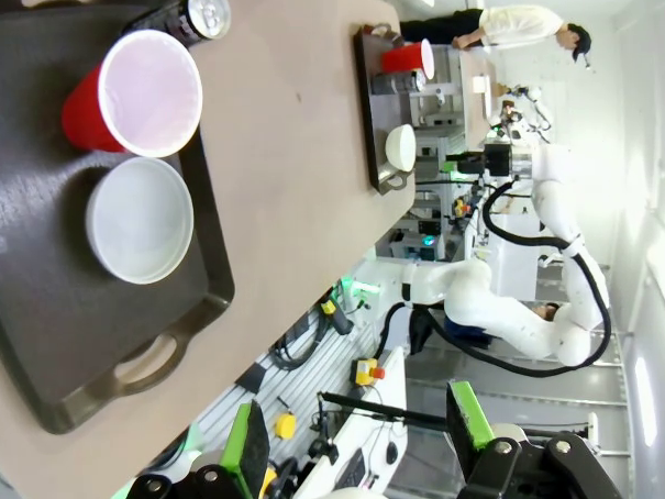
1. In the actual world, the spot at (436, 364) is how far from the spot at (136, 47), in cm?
425.5 centimeters
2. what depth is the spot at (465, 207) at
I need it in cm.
271.5 centimeters
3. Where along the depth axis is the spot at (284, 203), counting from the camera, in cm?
63.0 centimeters
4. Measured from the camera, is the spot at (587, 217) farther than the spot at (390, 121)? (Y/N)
Y
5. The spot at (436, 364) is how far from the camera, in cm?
406.8 centimeters
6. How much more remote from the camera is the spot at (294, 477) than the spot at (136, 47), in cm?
72.7 centimeters
